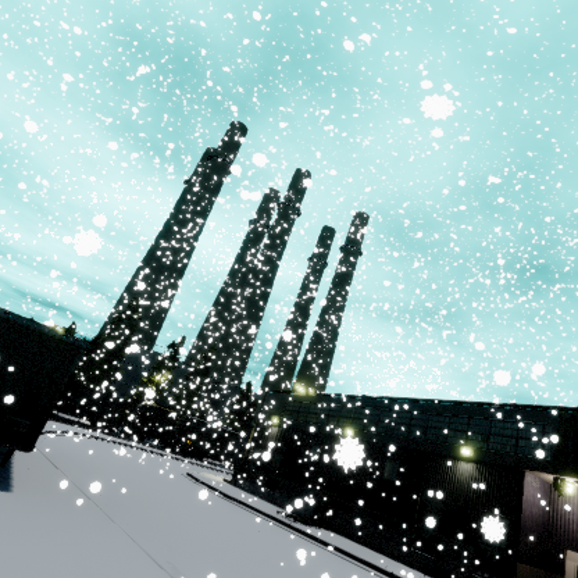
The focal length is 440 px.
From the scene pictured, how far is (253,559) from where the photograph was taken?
13.9 metres

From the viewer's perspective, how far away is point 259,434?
38.2 m

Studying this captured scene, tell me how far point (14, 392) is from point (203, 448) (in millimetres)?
55356

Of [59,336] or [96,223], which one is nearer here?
[96,223]

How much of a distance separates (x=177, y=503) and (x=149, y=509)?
378 centimetres

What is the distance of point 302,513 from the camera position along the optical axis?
2936 cm

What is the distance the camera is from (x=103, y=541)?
966 cm

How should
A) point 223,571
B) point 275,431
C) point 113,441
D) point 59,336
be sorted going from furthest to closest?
point 113,441, point 275,431, point 59,336, point 223,571

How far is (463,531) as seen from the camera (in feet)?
65.2

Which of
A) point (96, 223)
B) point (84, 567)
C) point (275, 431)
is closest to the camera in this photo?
point (96, 223)

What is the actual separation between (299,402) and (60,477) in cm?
2176

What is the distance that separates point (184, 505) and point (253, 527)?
10.5ft

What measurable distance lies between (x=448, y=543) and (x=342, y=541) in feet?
18.3

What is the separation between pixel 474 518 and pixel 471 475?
1771 millimetres

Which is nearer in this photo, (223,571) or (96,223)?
(96,223)

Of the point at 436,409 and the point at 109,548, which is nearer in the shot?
the point at 109,548

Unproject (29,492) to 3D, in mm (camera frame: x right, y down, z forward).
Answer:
(-6351, 5047, 12041)

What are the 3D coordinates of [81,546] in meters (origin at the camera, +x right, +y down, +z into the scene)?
(-3.75, 4.73, 8.87)

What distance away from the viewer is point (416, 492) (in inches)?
898

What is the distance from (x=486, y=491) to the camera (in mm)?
19713

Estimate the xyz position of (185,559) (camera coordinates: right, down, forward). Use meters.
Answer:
(-2.42, 6.54, 11.48)

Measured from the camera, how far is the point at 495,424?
68.5 ft

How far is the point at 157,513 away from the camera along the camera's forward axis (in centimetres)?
1648
